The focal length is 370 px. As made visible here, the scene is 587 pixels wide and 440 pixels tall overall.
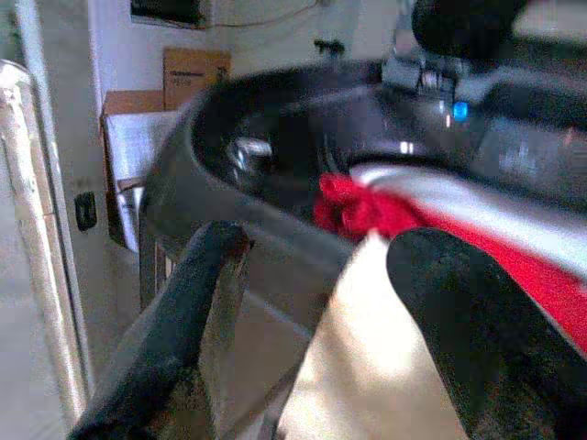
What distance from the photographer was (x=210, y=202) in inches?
7.91

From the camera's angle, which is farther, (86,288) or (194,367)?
(86,288)

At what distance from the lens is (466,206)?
0.488 meters

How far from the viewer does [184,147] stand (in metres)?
0.224

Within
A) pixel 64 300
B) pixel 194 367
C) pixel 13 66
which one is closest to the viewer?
pixel 194 367

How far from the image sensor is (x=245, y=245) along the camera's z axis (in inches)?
4.02

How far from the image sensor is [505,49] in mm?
399

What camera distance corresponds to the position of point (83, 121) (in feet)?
0.796

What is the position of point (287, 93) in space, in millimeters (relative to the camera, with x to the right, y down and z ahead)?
(-5, -107, 326)

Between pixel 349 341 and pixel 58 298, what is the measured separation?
0.803ft

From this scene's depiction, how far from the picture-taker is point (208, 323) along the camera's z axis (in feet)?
0.208

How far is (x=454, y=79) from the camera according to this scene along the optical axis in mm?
427

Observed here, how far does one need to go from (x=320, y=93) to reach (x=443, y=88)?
0.169 metres

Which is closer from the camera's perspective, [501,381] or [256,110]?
[501,381]

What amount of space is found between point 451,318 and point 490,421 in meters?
0.019

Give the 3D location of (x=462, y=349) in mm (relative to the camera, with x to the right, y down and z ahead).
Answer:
(33, 26, 72)

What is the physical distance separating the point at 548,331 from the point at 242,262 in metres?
0.069

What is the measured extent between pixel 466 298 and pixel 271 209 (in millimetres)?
114

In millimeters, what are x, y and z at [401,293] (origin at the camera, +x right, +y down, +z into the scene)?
(29, 21, 99)

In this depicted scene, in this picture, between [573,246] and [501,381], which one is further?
[573,246]

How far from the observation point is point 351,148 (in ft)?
1.355

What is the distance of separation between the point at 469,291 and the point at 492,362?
1.2 centimetres

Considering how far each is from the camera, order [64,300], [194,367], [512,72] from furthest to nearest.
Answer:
[512,72] > [64,300] > [194,367]
